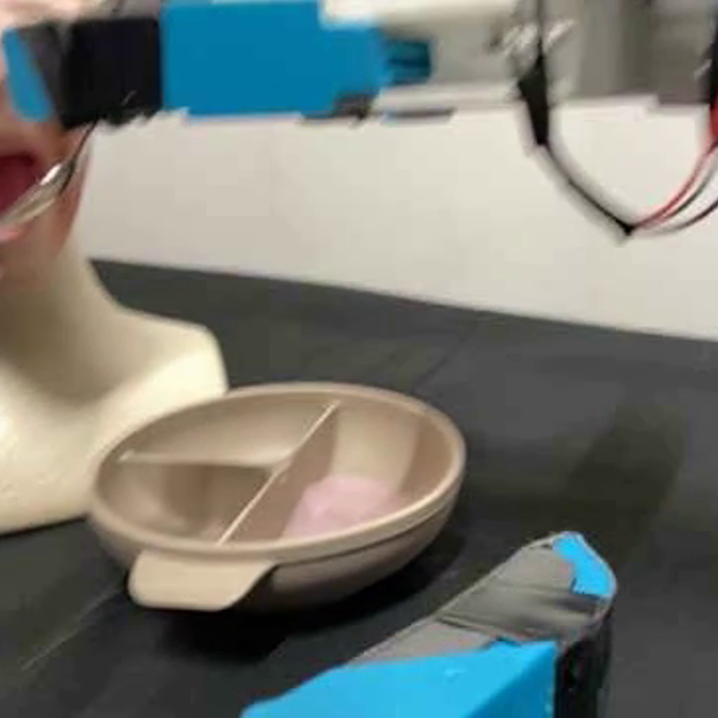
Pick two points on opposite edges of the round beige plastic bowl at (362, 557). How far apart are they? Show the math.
True size ≈ 16.2 cm
Edge pixels: (91, 497), (457, 497)
Apparent size = 457 − 91 = 366 px
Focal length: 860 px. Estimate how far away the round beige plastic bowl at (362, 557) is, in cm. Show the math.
Depth = focal length × true size / apparent size = 860 × 16.2 / 366 = 38.1 cm
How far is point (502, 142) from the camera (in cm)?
67.3
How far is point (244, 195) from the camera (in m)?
0.80
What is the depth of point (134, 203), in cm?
85.9
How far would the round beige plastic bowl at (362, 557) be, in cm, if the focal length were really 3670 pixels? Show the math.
Depth = focal length × true size / apparent size = 3670 × 16.2 / 366 = 162.4 cm
